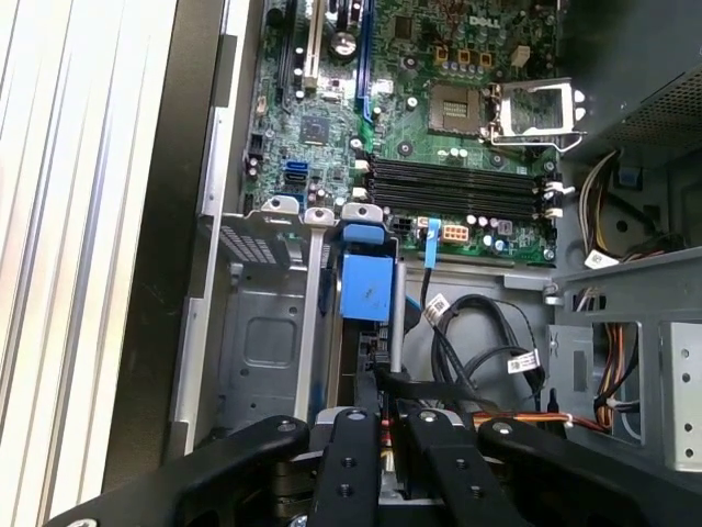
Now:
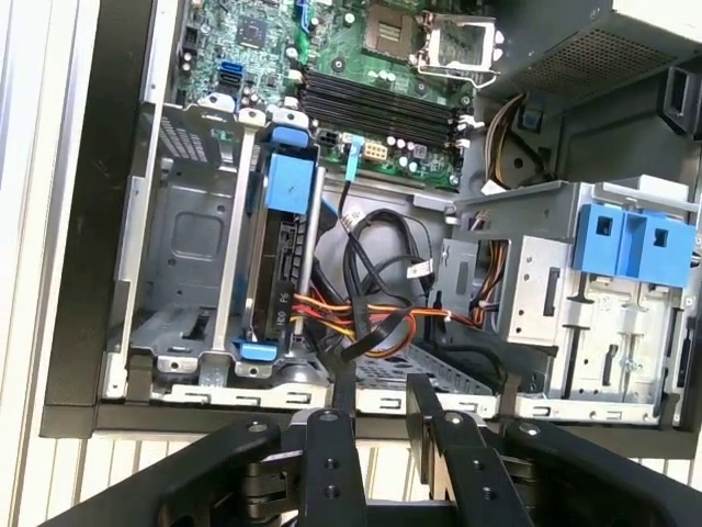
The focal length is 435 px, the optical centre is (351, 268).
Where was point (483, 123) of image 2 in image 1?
[573, 188]
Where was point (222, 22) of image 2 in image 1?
[285, 125]
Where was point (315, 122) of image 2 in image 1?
[386, 210]
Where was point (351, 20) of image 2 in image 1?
[414, 103]
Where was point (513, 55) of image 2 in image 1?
[598, 112]
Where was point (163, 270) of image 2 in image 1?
[236, 382]
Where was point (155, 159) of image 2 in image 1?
[217, 273]
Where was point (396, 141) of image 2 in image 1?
[477, 219]
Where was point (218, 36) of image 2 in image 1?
[283, 138]
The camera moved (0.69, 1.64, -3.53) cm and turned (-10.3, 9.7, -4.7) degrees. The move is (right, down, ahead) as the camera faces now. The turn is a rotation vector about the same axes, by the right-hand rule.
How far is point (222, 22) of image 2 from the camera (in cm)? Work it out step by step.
Same point in image 1: (285, 125)
Lens distortion: small
Corrected for the turn = (285, 125) rotated by (10.3, -9.7, 4.7) degrees = (215, 14)
Disparity in y = 14 - 22 = -8 px, too small to triangulate
Estimated depth ~ 33.4 cm
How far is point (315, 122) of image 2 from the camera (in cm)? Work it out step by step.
Same point in image 1: (386, 210)
Lens distortion: small
Corrected for the turn = (386, 210) rotated by (10.3, -9.7, 4.7) degrees = (320, 128)
Disparity in y = 128 - 122 = 6 px, too small to triangulate
Estimated depth ~ 35.1 cm
